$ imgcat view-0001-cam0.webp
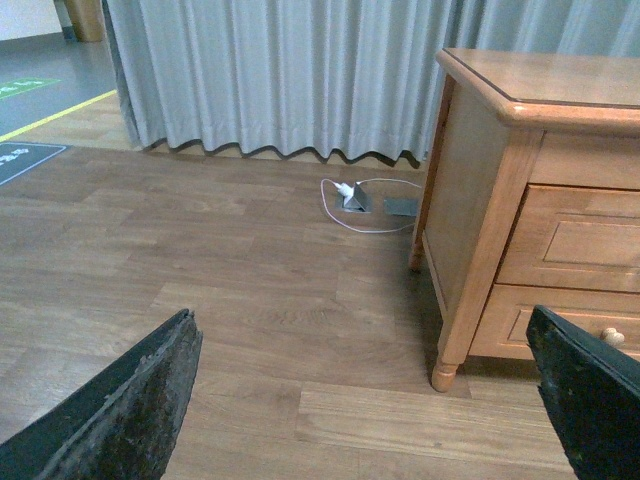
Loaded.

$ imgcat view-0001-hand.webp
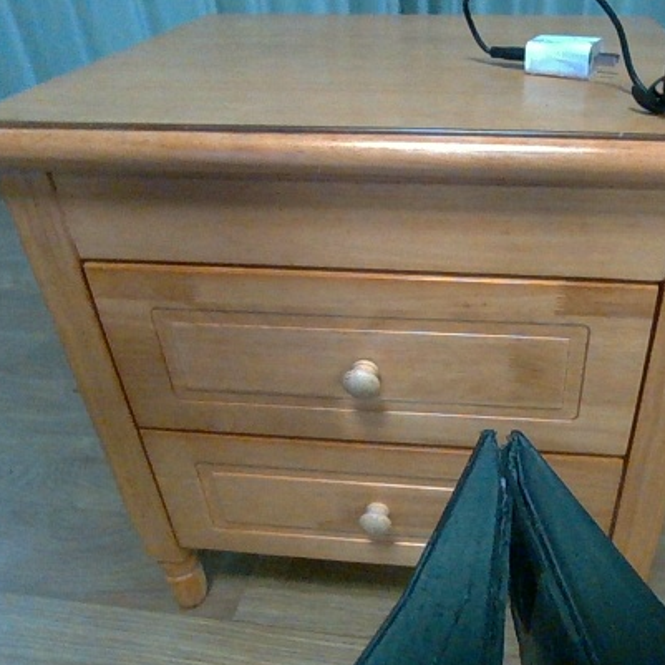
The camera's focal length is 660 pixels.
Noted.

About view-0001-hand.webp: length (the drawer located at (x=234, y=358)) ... 36.9 cm.
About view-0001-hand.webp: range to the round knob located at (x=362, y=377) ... 43.7 cm.
